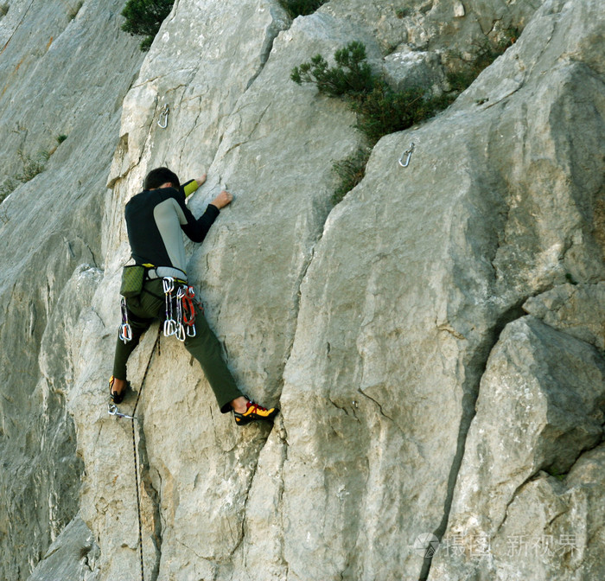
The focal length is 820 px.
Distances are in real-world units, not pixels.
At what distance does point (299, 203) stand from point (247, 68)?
2502 mm

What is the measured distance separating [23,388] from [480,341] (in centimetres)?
926

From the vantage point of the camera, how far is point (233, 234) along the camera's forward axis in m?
8.53

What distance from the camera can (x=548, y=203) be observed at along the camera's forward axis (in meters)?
6.95

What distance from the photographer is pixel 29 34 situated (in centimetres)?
2255

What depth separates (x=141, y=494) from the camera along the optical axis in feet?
28.2

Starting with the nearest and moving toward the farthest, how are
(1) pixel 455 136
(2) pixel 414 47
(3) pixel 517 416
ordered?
(3) pixel 517 416
(1) pixel 455 136
(2) pixel 414 47

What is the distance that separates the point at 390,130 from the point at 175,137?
315 cm

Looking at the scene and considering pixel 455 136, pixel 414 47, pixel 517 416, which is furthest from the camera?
pixel 414 47

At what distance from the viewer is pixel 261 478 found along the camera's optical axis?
25.3 ft

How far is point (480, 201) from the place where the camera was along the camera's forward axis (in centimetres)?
709

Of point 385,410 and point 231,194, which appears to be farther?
point 231,194

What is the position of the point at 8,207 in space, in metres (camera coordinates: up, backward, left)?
(1.73, -17.08, 6.11)

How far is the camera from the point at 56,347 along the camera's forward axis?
12.5 m

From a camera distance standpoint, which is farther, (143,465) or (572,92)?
(143,465)

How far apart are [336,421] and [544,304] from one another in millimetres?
2048

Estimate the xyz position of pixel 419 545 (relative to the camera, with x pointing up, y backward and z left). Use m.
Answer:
(-2.01, -6.48, -0.92)

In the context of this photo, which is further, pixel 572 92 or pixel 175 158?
pixel 175 158

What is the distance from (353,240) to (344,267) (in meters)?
0.27

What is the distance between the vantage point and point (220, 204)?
28.8 ft

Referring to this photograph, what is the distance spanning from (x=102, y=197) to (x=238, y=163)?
5.06 m

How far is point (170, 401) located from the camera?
852 centimetres

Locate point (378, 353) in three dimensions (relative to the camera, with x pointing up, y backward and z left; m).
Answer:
(-0.54, -7.13, -0.66)
